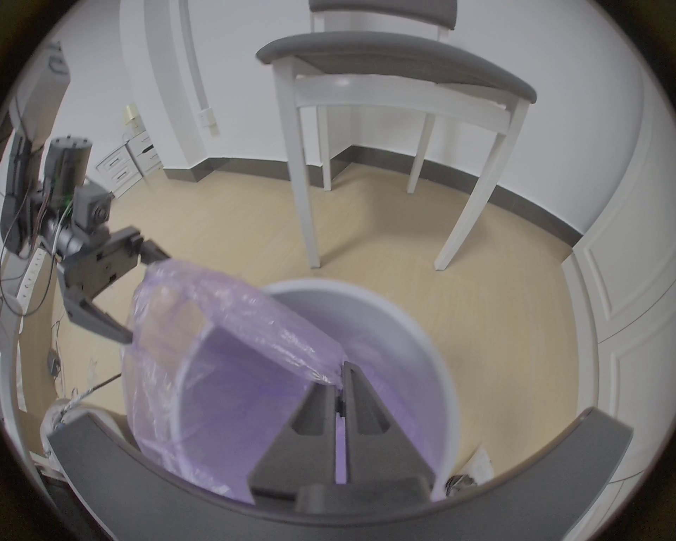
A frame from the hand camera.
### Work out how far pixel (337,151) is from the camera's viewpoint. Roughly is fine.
~26 inches

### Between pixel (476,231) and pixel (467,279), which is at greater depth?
pixel (476,231)

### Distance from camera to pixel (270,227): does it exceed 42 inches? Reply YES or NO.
NO

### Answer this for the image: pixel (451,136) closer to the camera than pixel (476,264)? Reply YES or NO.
NO

